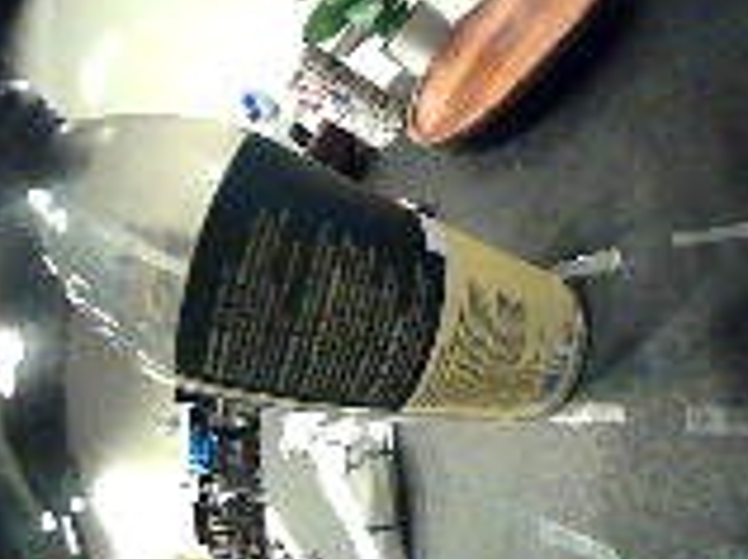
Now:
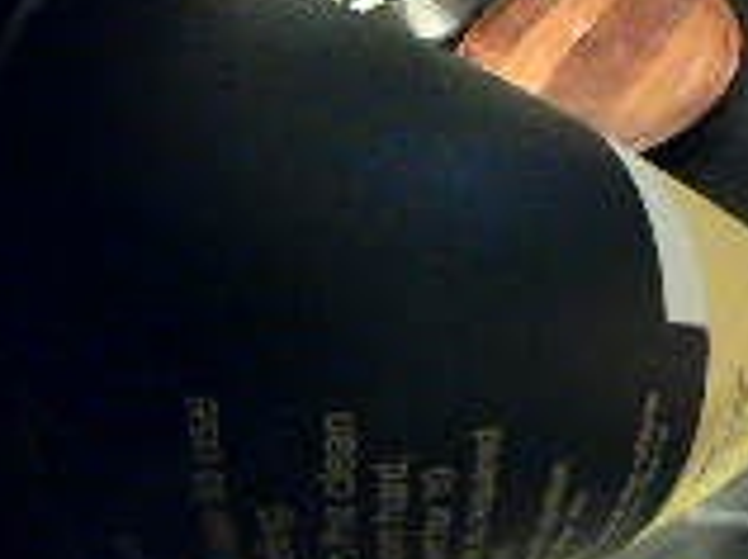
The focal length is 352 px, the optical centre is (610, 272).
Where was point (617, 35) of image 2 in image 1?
[524, 9]
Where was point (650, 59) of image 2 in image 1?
[542, 15]
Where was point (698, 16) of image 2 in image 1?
out of view
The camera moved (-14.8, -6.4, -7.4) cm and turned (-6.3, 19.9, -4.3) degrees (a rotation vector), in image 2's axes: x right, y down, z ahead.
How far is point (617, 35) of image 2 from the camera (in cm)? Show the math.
Match in image 1: (524, 9)
Lens distortion: too large to triangulate
Depth by eye ≈ 27.6 cm
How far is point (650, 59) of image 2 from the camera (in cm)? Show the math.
Match in image 1: (542, 15)
Lens distortion: too large to triangulate
Depth by eye ≈ 26.2 cm
